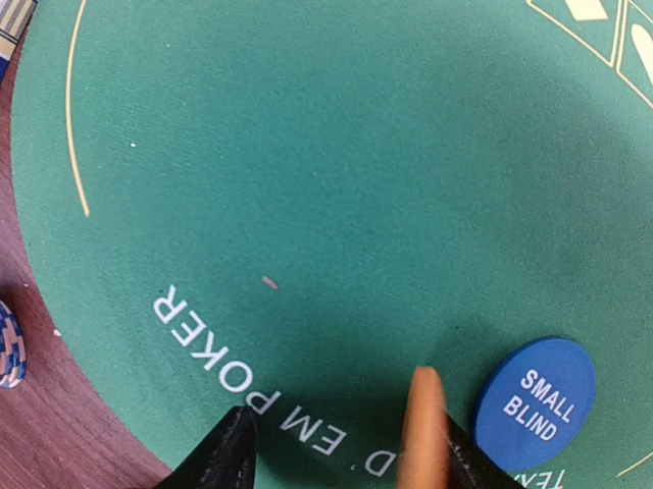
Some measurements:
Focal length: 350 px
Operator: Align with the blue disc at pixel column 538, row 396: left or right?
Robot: Confirmed: right.
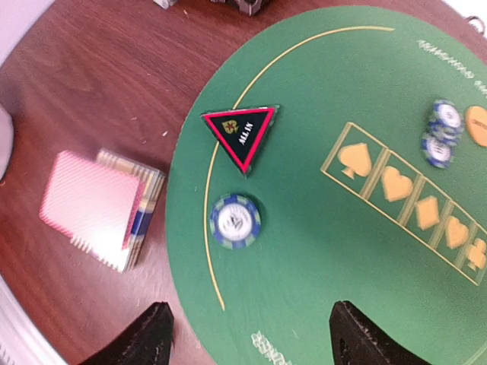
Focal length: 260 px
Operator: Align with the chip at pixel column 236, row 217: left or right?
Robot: Confirmed: left.
